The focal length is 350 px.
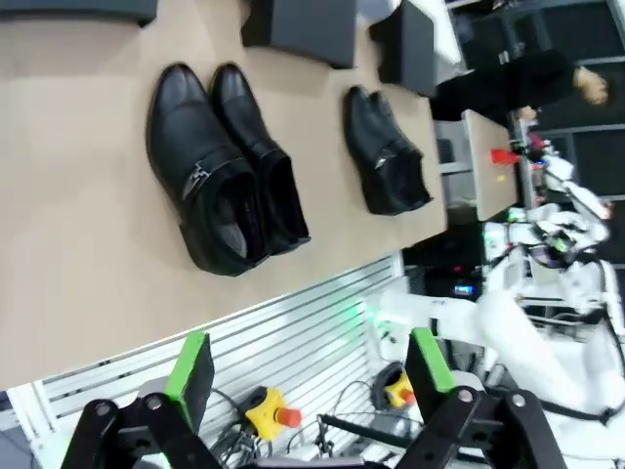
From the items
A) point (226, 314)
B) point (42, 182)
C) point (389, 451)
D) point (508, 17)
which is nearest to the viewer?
point (42, 182)

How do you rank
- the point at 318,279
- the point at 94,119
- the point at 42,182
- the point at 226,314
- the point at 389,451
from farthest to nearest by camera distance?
the point at 389,451
the point at 318,279
the point at 226,314
the point at 94,119
the point at 42,182

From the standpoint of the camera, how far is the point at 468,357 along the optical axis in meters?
2.309

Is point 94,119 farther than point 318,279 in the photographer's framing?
No

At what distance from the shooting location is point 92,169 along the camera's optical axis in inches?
13.29

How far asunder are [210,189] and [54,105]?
21.2 cm

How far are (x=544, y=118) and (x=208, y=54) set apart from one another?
4203mm

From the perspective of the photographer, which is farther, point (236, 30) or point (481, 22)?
point (481, 22)

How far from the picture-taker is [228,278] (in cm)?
47.2

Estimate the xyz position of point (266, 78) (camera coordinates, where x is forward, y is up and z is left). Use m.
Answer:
(0.532, 0.262, 0.074)

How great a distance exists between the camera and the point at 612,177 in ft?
9.258

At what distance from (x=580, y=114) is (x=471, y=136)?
2.719 metres

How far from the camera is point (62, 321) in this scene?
1.003 ft

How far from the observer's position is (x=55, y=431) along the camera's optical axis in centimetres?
36.9

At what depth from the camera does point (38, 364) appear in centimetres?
27.9

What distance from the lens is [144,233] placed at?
0.385 meters

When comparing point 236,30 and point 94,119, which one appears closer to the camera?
point 94,119

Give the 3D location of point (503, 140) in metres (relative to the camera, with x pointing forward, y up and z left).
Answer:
(2.184, 0.703, -1.352)

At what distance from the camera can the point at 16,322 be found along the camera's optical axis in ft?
0.872

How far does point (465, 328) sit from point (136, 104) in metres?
0.812

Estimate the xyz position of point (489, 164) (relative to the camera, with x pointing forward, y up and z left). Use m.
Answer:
(1.864, 0.440, -1.040)

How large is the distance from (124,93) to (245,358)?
50.5cm

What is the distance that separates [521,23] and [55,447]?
5035 mm
